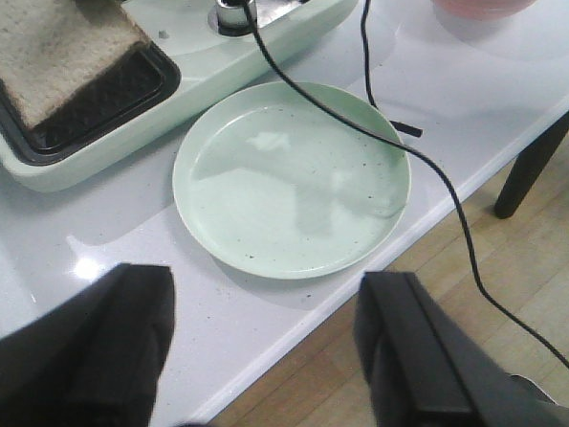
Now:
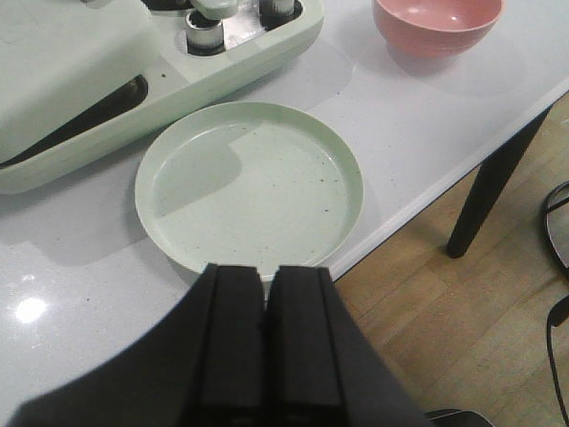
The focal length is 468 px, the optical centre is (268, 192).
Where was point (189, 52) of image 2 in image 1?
[221, 32]
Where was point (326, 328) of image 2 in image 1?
on the gripper
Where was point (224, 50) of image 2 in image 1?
[257, 28]
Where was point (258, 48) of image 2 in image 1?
[293, 23]
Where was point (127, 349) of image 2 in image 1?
on the gripper
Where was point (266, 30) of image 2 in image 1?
[301, 2]
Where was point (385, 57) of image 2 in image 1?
[431, 21]
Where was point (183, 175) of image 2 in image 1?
[220, 164]
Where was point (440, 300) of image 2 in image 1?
[487, 262]
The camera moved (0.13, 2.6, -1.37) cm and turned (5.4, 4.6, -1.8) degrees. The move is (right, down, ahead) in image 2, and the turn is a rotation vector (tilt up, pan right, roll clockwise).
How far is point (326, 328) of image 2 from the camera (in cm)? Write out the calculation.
In image 1: it moves with the camera, so can't triangulate
Depth by eye ≈ 8.8 cm
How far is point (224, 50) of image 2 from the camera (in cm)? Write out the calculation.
In image 1: (257, 28)
Lens distortion: small
Corrected for the turn = (257, 28) rotated by (-5.4, -4.6, 1.8) degrees = (224, 75)
Disparity in y = 75 - 50 = 25 px
Pixels from centre = 75 - 192 = -117 px
Depth = (focal length · move down - pixels from centre · move ahead) / disparity = (468 · 2.6 - (-117) · (-1.37)) / 25 = (1216.8 - 160.29) / 25 = 1056.51 / 25 = 42.3 cm
